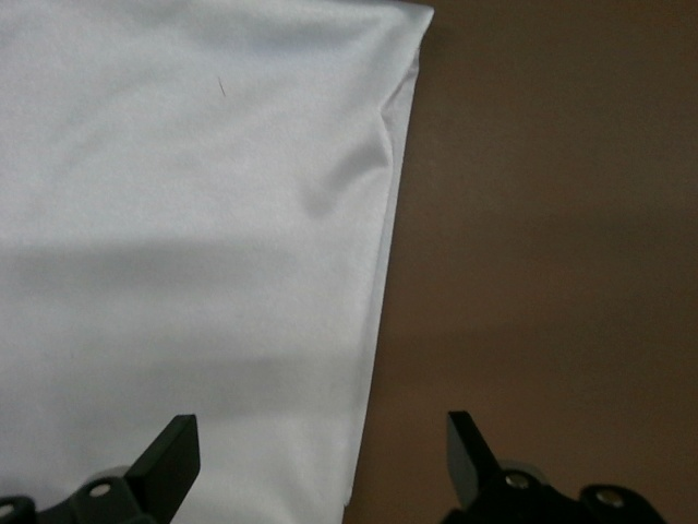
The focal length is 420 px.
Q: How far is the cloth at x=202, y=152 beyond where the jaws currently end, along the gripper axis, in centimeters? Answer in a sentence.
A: The fingertips would come level with the cloth at x=202, y=152 after a forward move of 9.4 cm.
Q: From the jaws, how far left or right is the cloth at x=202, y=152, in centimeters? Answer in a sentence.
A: Relative to the jaws, the side-to-side position of the cloth at x=202, y=152 is 7.4 cm to the left.
